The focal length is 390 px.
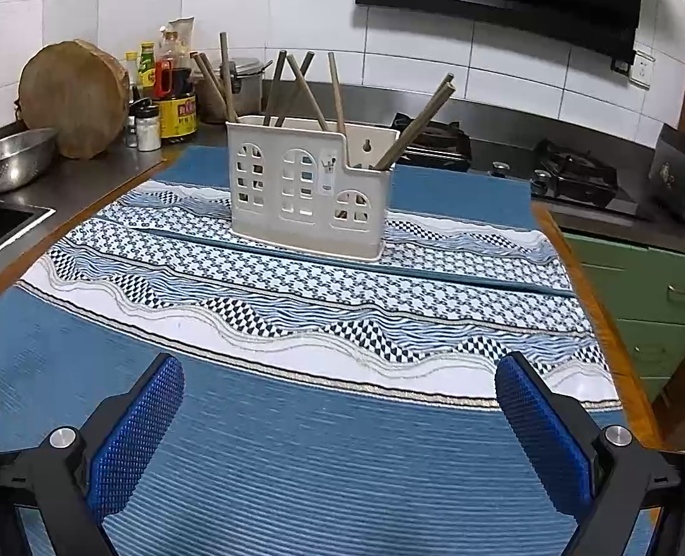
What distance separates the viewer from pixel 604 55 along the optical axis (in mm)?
893

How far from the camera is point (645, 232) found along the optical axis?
0.702m

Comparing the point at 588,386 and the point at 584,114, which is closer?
the point at 588,386

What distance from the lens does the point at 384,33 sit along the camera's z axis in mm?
1012

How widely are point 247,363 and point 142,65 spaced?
96.2 centimetres

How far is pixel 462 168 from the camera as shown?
871 mm

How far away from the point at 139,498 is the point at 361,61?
1.216 metres

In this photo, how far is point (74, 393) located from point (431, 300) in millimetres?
358

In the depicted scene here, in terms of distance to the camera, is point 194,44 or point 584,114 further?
point 194,44

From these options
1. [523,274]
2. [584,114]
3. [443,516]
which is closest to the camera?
[443,516]

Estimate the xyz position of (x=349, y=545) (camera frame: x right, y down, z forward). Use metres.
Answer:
(0.005, 0.166, 0.198)

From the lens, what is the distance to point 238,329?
349mm

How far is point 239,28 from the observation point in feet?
3.461

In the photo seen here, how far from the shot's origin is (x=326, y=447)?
0.846 feet

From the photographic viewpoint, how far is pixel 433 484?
0.773ft

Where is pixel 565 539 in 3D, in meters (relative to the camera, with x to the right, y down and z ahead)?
(0.153, 0.184, 0.189)

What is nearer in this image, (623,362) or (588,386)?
(588,386)

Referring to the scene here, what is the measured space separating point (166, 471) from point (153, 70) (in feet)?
3.398

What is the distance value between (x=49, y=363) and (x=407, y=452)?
0.320 metres

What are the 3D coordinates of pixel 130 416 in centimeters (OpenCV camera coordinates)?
(-5.0, 3.4, 7.9)

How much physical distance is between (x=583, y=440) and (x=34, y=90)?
1.158 meters

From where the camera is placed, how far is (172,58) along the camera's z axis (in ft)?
2.590

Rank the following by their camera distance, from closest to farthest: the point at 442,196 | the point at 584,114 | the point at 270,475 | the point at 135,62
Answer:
the point at 270,475
the point at 442,196
the point at 135,62
the point at 584,114
